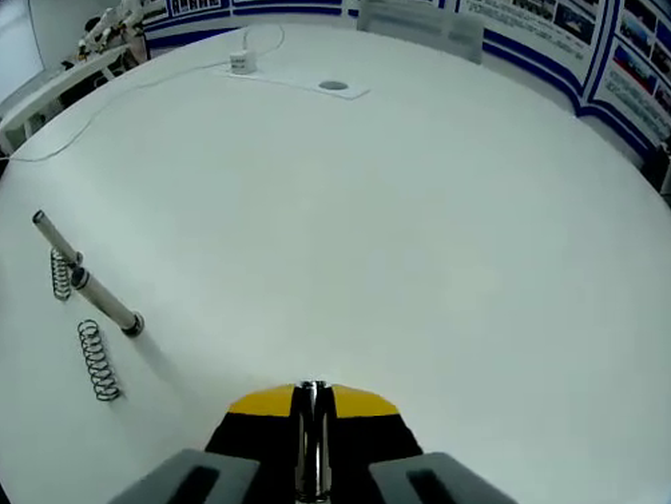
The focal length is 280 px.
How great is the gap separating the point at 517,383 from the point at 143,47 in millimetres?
2761

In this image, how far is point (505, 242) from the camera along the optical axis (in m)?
0.20

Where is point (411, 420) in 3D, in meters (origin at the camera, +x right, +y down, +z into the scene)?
(0.040, 0.085, 0.122)

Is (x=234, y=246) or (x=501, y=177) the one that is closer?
(x=234, y=246)

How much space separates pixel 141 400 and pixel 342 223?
0.17 meters

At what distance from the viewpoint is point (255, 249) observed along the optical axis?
0.18 metres

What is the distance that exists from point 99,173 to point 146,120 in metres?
0.12

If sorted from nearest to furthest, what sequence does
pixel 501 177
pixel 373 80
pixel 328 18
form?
pixel 501 177, pixel 373 80, pixel 328 18

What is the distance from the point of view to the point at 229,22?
1.97 meters

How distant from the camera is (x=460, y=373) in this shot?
0.14 m

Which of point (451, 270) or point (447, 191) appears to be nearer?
point (451, 270)

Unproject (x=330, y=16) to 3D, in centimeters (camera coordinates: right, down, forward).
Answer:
(0.4, -182.0, 162.6)

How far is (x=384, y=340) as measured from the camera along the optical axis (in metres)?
0.15

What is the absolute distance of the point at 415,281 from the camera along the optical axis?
0.563 feet

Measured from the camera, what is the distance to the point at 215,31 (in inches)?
83.23

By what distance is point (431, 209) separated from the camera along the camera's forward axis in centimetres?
21.1

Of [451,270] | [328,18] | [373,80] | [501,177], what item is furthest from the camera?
[328,18]

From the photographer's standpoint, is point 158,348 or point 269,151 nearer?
point 158,348

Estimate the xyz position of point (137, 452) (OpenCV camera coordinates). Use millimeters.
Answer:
(-103, 108, 93)

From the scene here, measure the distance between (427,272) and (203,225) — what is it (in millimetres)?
157

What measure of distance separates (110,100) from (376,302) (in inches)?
24.48

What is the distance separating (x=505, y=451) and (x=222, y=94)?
480 millimetres

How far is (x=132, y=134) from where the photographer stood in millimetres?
273
